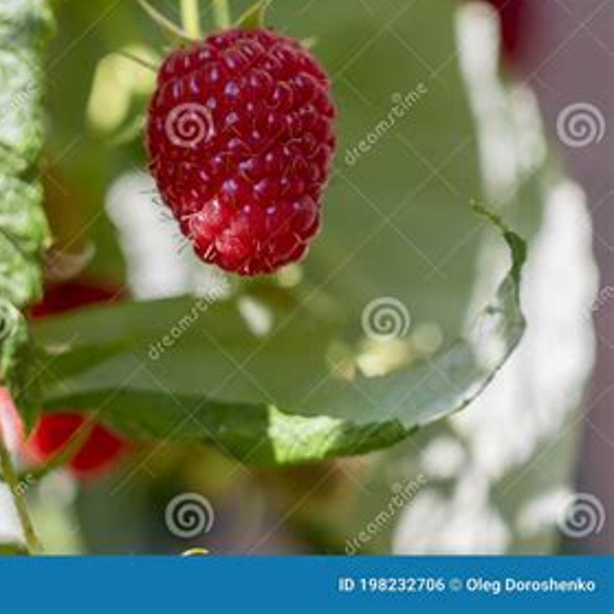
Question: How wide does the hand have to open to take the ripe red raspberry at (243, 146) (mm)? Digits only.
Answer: 18

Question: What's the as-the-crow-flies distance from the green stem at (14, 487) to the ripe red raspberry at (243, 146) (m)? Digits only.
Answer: 0.042

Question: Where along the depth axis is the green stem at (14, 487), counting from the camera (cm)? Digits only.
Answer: 26.7

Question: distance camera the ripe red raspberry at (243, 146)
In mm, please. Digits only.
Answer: 259

